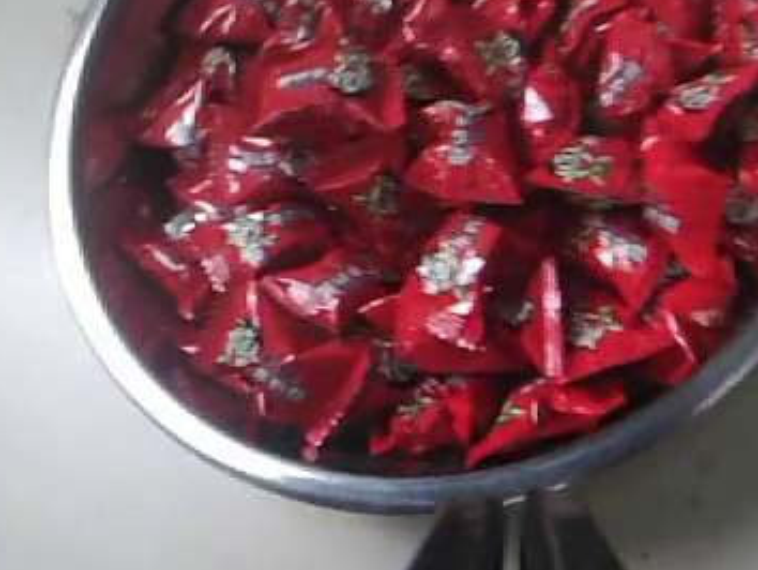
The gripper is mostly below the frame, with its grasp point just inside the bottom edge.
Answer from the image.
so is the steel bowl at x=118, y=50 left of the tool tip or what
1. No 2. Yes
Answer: 2. Yes
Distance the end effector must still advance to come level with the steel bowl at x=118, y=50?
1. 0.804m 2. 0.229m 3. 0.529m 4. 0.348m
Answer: 2. 0.229m
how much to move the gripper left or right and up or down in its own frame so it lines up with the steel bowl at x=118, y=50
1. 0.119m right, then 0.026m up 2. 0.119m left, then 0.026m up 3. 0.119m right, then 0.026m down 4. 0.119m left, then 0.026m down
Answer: 2. 0.119m left, then 0.026m up
